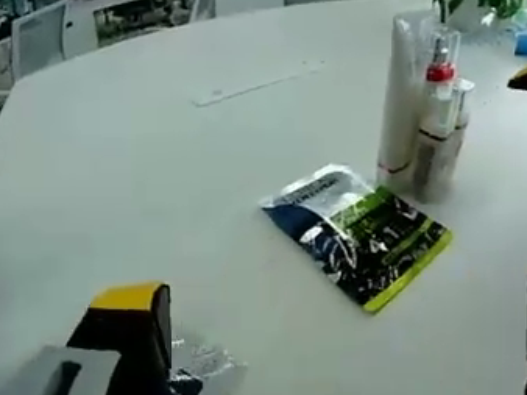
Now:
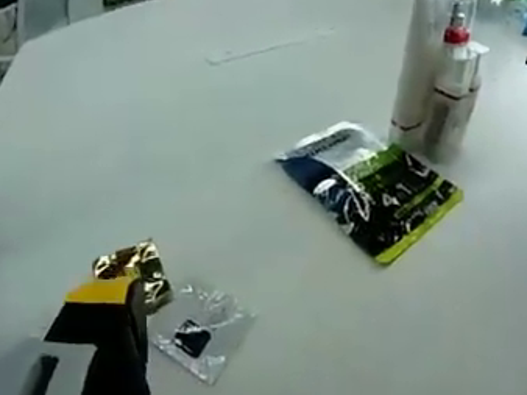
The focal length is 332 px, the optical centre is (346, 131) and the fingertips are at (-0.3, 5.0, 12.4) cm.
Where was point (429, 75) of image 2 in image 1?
[413, 116]
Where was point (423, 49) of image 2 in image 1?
[405, 90]
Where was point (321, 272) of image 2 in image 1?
[309, 321]
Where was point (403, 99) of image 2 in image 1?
[387, 142]
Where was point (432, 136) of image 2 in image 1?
[420, 176]
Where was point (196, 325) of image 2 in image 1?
[188, 374]
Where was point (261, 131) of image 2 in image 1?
[249, 175]
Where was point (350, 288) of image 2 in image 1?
[338, 336]
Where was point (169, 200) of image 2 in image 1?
[160, 248]
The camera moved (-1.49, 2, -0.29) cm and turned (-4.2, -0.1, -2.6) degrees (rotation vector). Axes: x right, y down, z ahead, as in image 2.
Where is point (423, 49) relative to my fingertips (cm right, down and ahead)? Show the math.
Same point in image 1: (405, 90)
Lens distortion: too large to triangulate
Estimated depth ≈ 28.2 cm
Right of the camera ≈ 6.8 cm
Down from the camera ≈ -7.2 cm
Offset = (right, down, depth) - fingertips = (6.8, -7.2, 28.2) - (-0.3, 5.0, 12.4) = (7.1, -12.2, 15.8) cm
Would closing now pinch that exact spot? no
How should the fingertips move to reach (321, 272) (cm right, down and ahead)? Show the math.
Same point in image 1: (309, 321)
Lens distortion: too large to triangulate
Estimated depth ≈ 23.3 cm
Right of the camera ≈ -1.8 cm
Down from the camera ≈ 10.6 cm
Offset = (right, down, depth) - fingertips = (-1.8, 10.6, 23.3) - (-0.3, 5.0, 12.4) = (-1.5, 5.6, 10.9) cm
Would closing now pinch that exact spot? no
